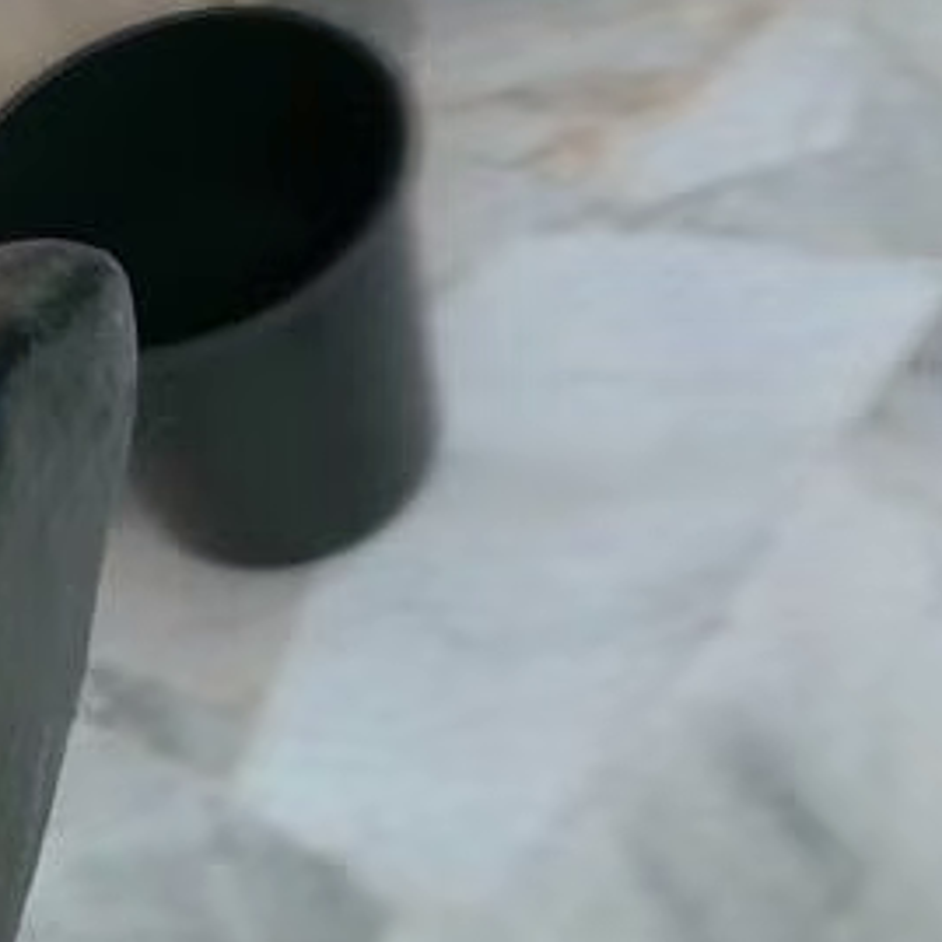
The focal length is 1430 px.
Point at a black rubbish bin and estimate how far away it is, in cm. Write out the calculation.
Pixel: (225, 148)
Opposite edges: (78, 54), (423, 469)
Apparent span = √((423 - 78)² + (469 - 54)²) = 540 px
Actual span ≈ 34.1 cm
Distance = focal length · actual span / apparent span = 1430 · 34.1 / 540 = 90.3 cm
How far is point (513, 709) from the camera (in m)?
0.864
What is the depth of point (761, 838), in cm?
79.3
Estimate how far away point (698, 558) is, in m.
0.897
